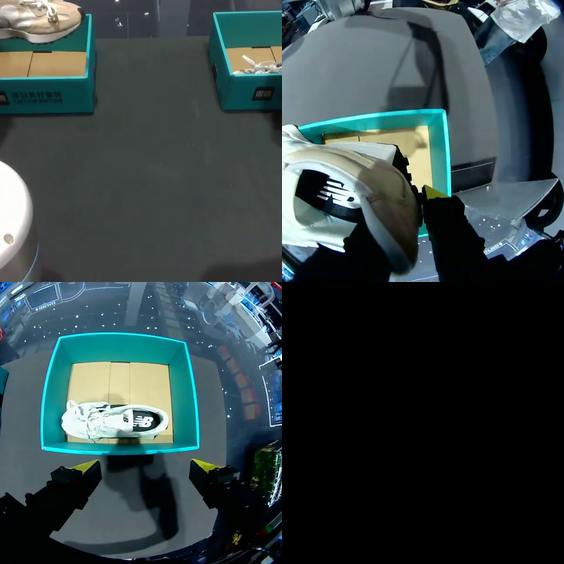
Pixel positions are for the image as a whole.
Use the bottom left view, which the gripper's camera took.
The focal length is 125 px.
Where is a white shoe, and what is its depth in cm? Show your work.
Location: (116, 422)
Edge pixels: (114, 437), (115, 406)
Size in pixels = √((115 - 114)² + (437 - 406)²) = 31 px
Actual size ≈ 7.4 cm
Depth = focal length × actual size / size in pixels = 125 × 7.4 / 31 = 29.8 cm
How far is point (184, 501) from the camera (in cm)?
39.0
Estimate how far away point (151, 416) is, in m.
0.348
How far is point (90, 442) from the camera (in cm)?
34.4
